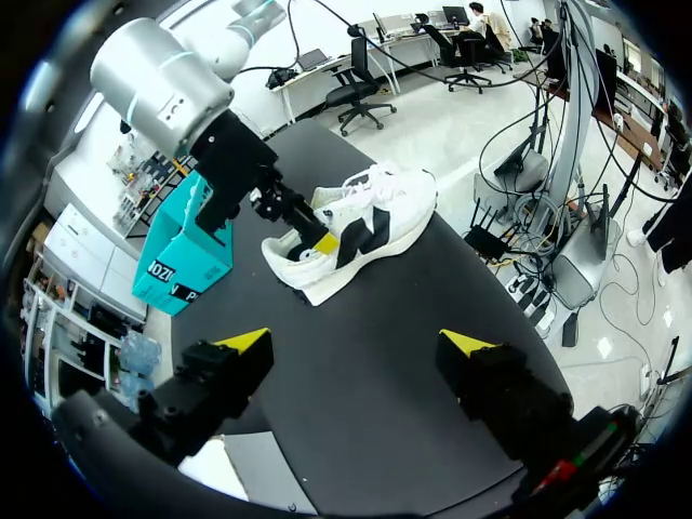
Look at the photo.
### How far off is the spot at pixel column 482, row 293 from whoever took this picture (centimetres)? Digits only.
26.9

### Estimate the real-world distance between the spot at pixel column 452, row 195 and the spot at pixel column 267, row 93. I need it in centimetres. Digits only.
278.5

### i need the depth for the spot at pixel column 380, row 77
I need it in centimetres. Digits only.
275.1

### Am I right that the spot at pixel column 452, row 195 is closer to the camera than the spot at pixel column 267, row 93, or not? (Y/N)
Y

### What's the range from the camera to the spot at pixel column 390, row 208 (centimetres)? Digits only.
32.0

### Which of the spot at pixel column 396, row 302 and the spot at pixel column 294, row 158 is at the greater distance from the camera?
spot at pixel column 294, row 158

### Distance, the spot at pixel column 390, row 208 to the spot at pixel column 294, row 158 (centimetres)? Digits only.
46.8

